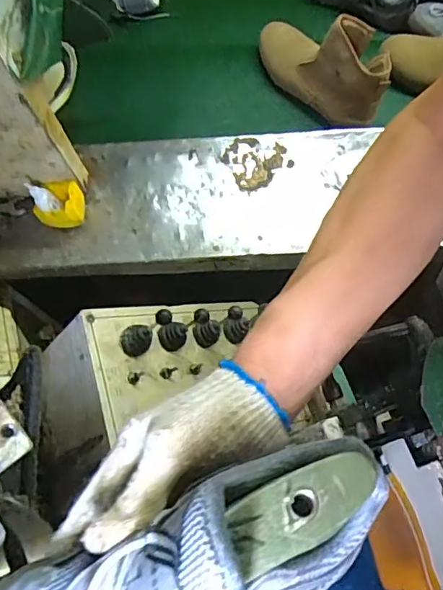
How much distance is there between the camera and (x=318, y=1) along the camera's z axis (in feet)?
3.319

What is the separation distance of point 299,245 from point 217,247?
0.131 metres

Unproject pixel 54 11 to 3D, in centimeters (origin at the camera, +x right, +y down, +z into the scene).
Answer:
(-22.2, -37.8, 68.6)

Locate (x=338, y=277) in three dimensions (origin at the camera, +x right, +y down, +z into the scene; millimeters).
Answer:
(84, -13, 368)

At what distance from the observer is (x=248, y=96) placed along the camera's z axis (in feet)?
3.243

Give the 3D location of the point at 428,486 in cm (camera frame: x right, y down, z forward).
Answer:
(15.9, 14.6, 40.7)

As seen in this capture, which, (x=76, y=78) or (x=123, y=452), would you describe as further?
(x=76, y=78)

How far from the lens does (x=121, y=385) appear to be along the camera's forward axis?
0.681 m

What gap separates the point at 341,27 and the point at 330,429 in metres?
0.639

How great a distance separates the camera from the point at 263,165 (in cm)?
88.0

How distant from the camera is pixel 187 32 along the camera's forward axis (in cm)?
103.4

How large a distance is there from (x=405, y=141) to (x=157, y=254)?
1.734 feet

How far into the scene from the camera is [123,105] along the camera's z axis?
3.293 feet

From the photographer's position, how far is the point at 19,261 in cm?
84.8

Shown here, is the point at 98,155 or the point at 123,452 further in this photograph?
the point at 98,155

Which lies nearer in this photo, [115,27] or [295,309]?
[295,309]

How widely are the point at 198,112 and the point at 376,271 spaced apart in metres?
0.723

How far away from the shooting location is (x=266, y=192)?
0.860 meters

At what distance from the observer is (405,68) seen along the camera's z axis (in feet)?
3.024

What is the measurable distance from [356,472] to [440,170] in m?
0.222

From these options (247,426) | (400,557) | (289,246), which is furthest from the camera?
(289,246)

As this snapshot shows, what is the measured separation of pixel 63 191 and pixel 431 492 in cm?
68.6

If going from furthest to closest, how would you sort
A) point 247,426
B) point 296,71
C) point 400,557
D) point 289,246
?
point 296,71 → point 289,246 → point 400,557 → point 247,426
